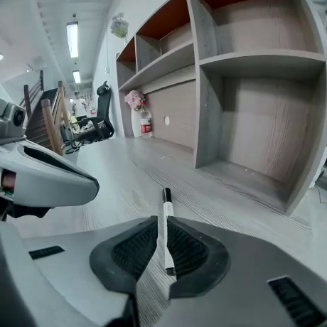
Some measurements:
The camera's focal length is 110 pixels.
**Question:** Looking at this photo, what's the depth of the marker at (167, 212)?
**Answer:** around 6.4 inches

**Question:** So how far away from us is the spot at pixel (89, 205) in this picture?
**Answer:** around 7.4 inches

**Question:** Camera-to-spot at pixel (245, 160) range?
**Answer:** around 11.4 inches

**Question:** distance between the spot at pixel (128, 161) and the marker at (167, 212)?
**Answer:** around 10.2 inches

